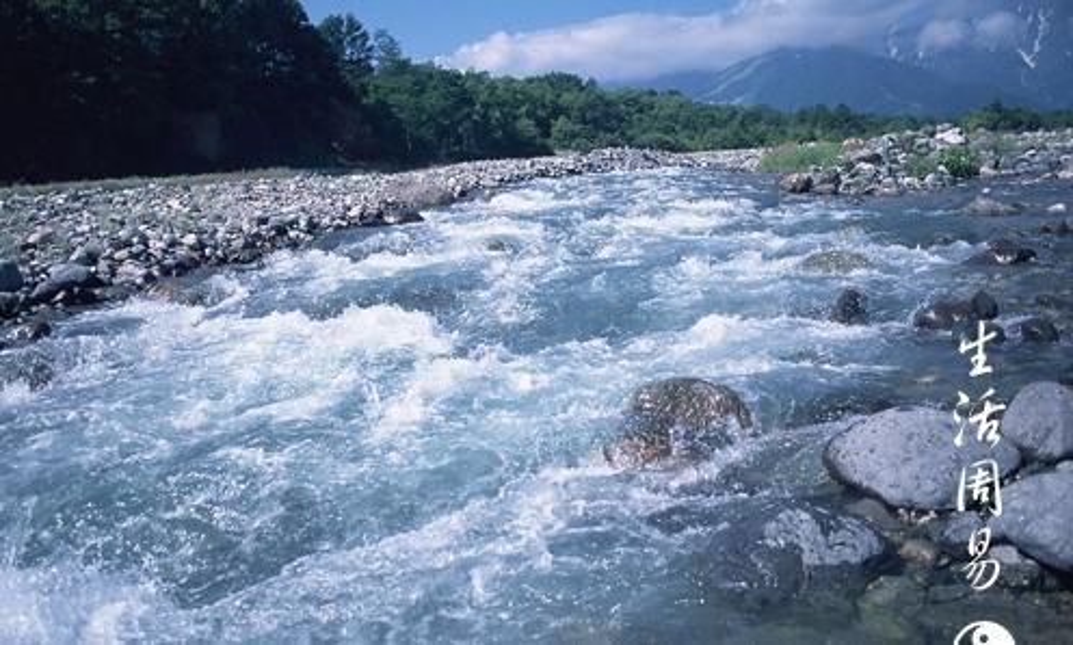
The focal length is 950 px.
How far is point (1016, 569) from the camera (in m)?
5.867
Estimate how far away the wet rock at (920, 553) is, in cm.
624.6
